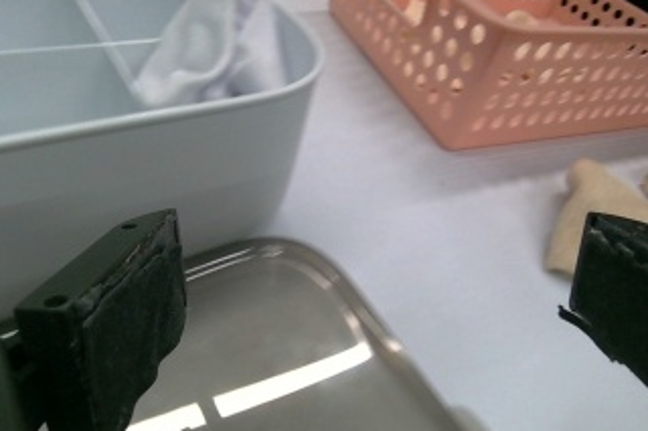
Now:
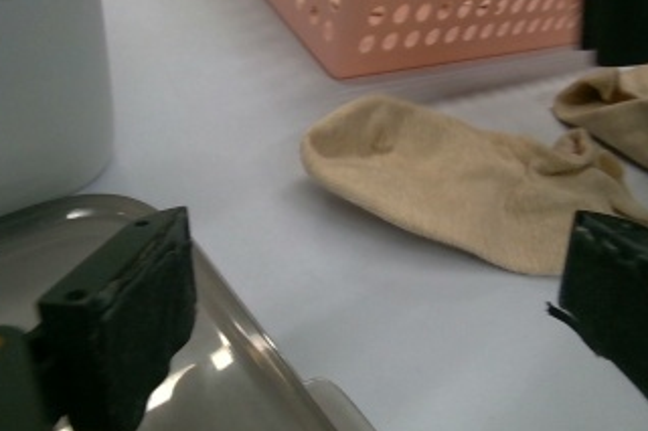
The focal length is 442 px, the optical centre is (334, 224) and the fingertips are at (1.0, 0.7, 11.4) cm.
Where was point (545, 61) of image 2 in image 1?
[635, 140]
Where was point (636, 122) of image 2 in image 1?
out of view
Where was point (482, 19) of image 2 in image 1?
[579, 104]
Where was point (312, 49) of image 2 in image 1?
[427, 123]
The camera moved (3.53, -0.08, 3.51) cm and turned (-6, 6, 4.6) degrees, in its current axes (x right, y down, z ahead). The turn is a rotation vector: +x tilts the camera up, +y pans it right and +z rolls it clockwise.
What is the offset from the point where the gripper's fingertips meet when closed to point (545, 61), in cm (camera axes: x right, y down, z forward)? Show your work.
In image 1: (635, 140)
Lens distortion: small, but the shift is too small to rely on once the turn is undone
Depth ≈ 30.8 cm
Right of the camera ≈ 14.9 cm
Down from the camera ≈ -11.5 cm
Offset = (right, down, depth) - fingertips = (14.9, -11.5, 30.8) - (1.0, 0.7, 11.4) = (13.9, -12.2, 19.4) cm
Is that point where the fingertips would close? no
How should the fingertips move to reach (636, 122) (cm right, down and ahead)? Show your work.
In image 1: out of view, so can't triangulate
Depth ≈ 24.2 cm
Right of the camera ≈ 16.8 cm
Down from the camera ≈ -5.7 cm
Offset = (right, down, depth) - fingertips = (16.8, -5.7, 24.2) - (1.0, 0.7, 11.4) = (15.8, -6.4, 12.8) cm
Is that point where the fingertips would close? no
